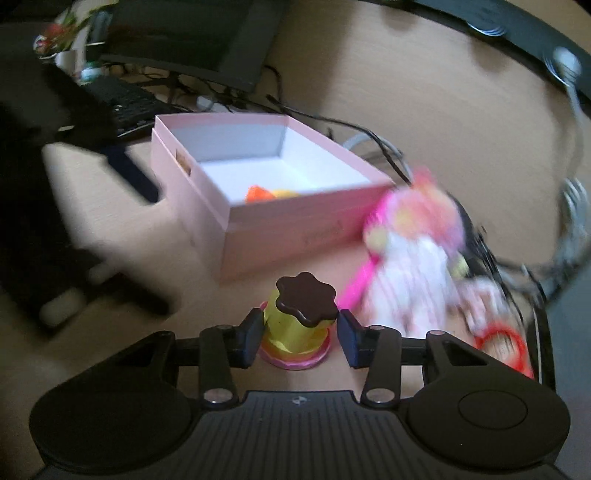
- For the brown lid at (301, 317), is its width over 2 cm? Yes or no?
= yes
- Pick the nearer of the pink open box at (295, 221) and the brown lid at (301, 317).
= brown lid
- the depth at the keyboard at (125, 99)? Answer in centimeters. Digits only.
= 35.6
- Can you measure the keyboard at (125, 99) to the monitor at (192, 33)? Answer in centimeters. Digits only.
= 16.9
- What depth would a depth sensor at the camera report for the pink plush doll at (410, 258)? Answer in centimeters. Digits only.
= 19.9
